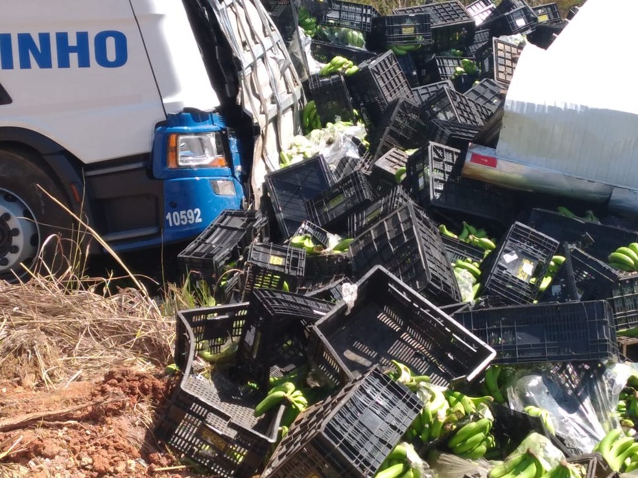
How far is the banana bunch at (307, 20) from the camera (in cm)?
873.4
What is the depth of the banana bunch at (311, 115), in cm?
748.0
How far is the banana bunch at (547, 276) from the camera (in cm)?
511.3
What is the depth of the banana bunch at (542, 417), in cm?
385.2
